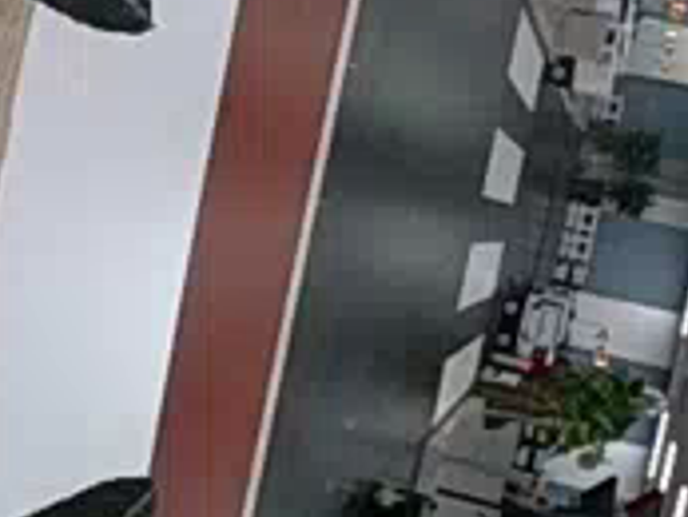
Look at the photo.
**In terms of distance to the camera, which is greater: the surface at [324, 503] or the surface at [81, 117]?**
the surface at [324, 503]

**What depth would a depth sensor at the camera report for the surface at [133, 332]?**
567 mm

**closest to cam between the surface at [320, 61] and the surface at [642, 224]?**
the surface at [320, 61]

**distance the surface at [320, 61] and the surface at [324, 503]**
2314 mm

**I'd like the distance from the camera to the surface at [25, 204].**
453 mm

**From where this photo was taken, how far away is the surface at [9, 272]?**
455 mm

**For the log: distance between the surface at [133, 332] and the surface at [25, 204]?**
138 mm

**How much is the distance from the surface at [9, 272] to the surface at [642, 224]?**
13871 mm

